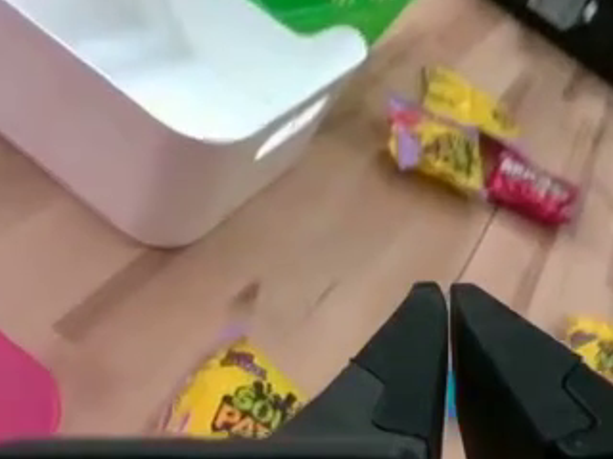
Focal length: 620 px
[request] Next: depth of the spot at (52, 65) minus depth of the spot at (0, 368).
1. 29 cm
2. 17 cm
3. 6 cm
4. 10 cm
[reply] 3
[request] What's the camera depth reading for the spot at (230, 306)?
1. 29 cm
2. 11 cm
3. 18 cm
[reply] 1
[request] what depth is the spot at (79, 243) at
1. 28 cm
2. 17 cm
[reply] 1
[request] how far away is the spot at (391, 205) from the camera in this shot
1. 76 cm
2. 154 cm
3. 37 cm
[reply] 3
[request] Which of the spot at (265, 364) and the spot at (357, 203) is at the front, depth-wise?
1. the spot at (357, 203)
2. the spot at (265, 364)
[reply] 2
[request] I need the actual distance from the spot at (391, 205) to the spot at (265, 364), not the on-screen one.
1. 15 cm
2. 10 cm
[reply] 1
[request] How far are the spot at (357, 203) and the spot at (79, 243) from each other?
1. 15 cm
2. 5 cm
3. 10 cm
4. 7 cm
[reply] 1
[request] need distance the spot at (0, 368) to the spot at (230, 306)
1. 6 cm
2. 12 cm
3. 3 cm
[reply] 2
